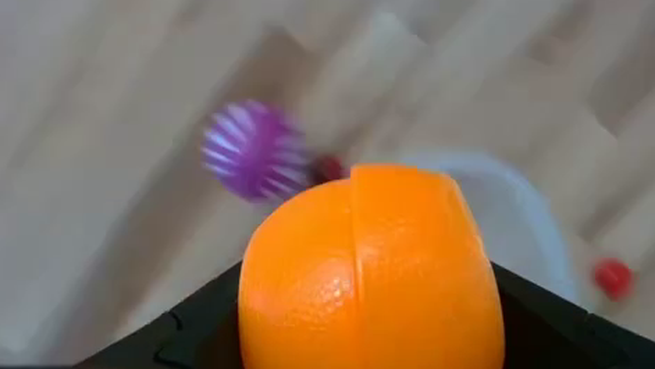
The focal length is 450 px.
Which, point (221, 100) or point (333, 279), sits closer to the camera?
point (333, 279)

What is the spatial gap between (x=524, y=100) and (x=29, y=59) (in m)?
0.30

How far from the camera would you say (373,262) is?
7.0 centimetres

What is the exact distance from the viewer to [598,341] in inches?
2.51

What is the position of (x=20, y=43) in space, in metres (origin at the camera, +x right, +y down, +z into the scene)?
(-0.171, -0.078, 0.253)

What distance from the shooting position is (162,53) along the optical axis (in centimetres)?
26.1

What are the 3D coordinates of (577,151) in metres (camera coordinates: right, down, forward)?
(0.168, -0.022, 0.299)

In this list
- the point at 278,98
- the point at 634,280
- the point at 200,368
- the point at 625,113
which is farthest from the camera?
the point at 634,280

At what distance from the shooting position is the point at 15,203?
0.28m

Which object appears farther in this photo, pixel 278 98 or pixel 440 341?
pixel 278 98

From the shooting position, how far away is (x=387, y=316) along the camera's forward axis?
68mm

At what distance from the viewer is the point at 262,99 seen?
0.894 feet

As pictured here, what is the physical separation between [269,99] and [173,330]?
219 mm

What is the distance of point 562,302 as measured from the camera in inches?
3.08

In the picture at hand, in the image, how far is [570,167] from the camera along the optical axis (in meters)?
0.30

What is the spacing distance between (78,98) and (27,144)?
42 millimetres

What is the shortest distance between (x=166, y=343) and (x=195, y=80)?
0.23 meters

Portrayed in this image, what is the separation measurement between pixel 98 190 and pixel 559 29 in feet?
0.99

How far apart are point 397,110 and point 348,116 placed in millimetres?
31

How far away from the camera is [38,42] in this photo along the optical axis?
254 mm

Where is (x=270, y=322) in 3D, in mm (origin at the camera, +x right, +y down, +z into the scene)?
(-9, 23, 73)

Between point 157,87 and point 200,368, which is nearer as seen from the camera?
point 200,368

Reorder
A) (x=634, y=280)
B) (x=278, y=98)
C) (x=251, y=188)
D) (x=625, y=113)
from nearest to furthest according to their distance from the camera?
(x=251, y=188)
(x=278, y=98)
(x=625, y=113)
(x=634, y=280)
